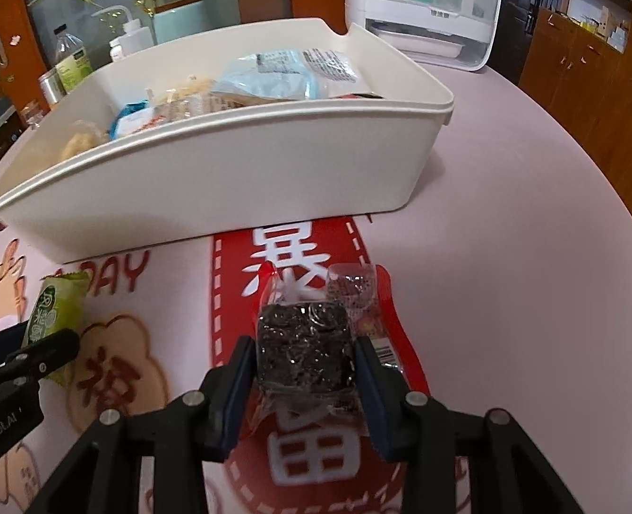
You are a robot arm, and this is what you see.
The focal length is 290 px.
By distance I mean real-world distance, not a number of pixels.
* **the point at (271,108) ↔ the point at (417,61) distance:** 17.3 inches
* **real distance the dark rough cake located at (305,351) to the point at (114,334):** 4.9 inches
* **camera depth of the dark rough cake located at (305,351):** 4.2 inches
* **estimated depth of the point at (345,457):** 4.4 inches
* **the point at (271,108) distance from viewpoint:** 4.3 inches
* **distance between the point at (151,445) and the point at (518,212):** 10.8 inches
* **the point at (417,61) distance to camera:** 15.5 inches
